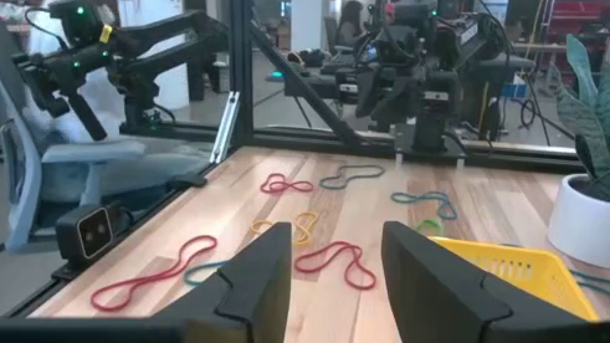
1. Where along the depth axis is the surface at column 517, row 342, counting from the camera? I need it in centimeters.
5.2 centimeters
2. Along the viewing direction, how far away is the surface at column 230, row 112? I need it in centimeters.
76.0 centimeters
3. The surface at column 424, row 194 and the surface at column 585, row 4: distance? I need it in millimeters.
4029 millimeters
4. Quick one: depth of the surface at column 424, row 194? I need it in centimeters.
61.0 centimeters
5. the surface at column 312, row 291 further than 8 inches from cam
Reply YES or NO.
YES
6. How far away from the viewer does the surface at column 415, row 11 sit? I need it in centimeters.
58.9 centimeters
